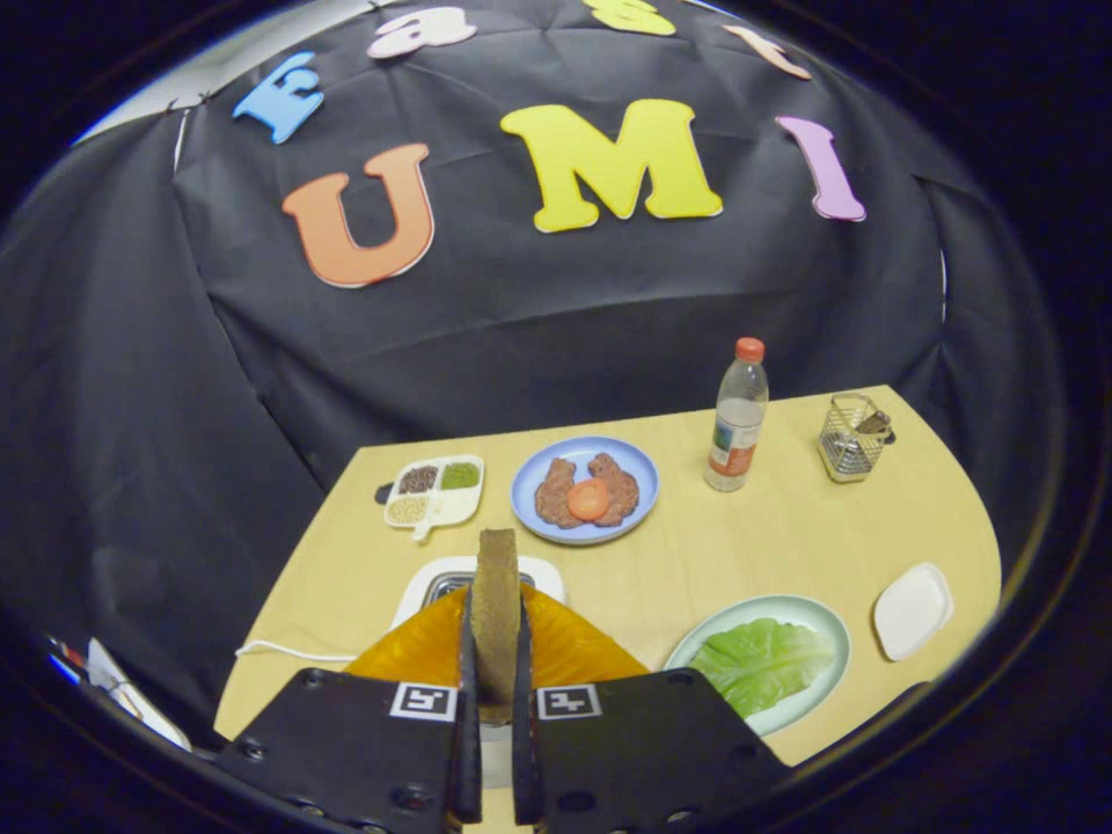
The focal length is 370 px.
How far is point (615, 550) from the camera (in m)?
0.43
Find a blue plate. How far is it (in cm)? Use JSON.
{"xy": [577, 450], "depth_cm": 59.0}
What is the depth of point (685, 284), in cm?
60.2
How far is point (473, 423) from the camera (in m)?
0.82
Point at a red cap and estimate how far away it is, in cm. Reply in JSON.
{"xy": [747, 349], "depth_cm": 34.0}
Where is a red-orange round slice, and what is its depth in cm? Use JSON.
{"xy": [587, 494], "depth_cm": 49.3}
